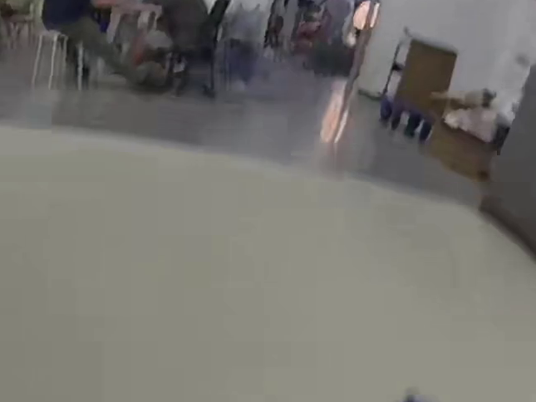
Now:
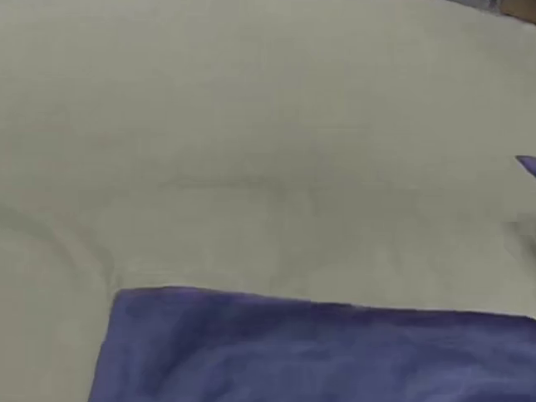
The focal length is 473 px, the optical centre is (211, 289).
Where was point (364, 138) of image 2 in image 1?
[261, 394]
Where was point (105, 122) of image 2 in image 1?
[33, 369]
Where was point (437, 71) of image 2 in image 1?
[343, 292]
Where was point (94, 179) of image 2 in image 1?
out of view
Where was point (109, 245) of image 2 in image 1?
out of view
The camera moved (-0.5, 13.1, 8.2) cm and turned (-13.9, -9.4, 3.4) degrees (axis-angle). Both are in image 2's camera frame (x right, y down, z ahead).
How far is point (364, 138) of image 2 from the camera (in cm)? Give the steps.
Match in image 1: (261, 394)
Lens distortion: too large to triangulate
Depth by eye ≈ 42.6 cm
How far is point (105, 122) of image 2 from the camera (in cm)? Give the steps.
Match in image 1: (33, 369)
Lens distortion: too large to triangulate
Depth by eye ≈ 41.8 cm
